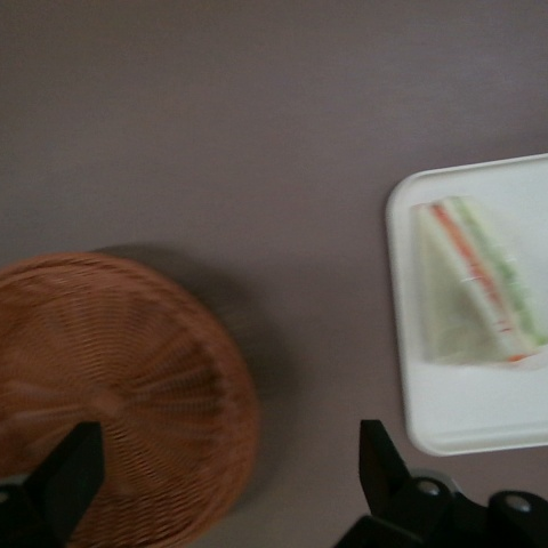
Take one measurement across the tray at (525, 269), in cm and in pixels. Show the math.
True size ≈ 26.6 cm
Edge pixels: (515, 159), (542, 444)
Size in the image = √((542 − 515)² + (444 − 159)²) = 286 px
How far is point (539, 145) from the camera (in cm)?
36.4
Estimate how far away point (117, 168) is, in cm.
38.8
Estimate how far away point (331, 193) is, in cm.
38.2
